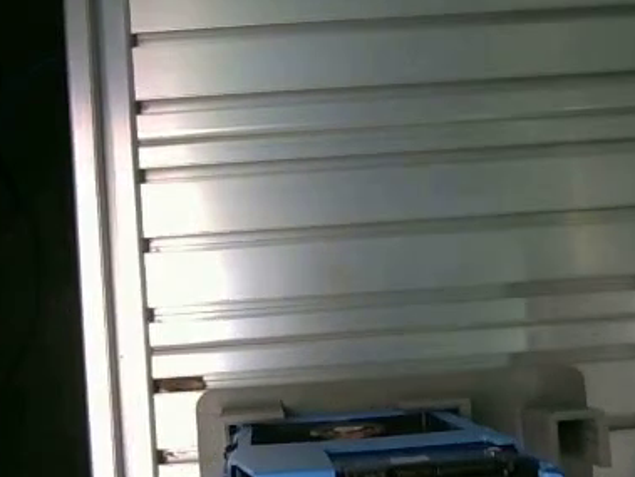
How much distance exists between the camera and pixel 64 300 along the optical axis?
1163 mm

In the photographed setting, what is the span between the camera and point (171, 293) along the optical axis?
368 millimetres

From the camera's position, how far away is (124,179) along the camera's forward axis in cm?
37.2

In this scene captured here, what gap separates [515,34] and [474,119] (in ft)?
0.186

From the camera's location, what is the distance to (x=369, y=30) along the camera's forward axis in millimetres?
398

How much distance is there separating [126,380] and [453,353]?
7.28 inches

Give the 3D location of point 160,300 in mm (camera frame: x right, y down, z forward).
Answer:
(-89, 35, 367)

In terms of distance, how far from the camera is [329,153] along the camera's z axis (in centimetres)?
38.7

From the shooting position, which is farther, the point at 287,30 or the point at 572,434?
the point at 287,30

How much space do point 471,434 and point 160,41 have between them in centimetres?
27.6

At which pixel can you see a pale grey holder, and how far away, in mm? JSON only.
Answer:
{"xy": [570, 432], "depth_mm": 350}

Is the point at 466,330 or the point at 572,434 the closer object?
the point at 572,434

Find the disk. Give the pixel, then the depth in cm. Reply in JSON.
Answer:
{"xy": [379, 467], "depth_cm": 21.6}

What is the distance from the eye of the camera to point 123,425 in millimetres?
359

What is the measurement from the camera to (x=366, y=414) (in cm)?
33.8

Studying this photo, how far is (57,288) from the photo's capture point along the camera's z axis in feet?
3.819

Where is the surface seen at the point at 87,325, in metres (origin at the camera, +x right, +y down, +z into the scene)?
(-0.129, 0.049, 0.361)

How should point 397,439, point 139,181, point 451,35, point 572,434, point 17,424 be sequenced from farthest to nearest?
point 17,424
point 451,35
point 139,181
point 572,434
point 397,439

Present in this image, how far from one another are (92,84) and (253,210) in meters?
0.116
